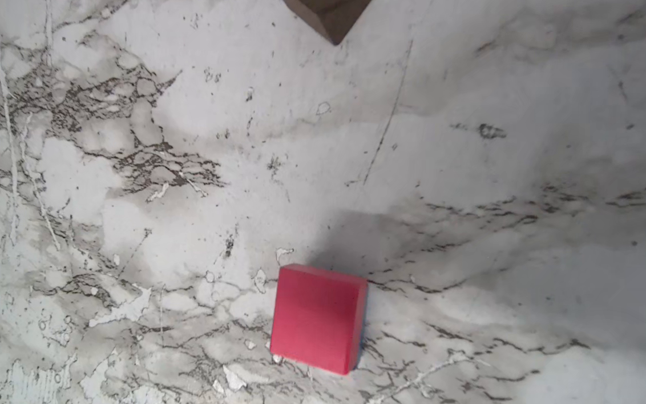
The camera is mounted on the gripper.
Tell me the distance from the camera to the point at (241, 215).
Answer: roughly 6.9 inches
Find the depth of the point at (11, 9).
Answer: roughly 8.9 inches
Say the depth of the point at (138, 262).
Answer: roughly 7.5 inches
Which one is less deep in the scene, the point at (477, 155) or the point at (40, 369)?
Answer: the point at (477, 155)
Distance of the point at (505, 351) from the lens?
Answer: roughly 5.6 inches
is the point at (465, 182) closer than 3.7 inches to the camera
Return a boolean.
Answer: false
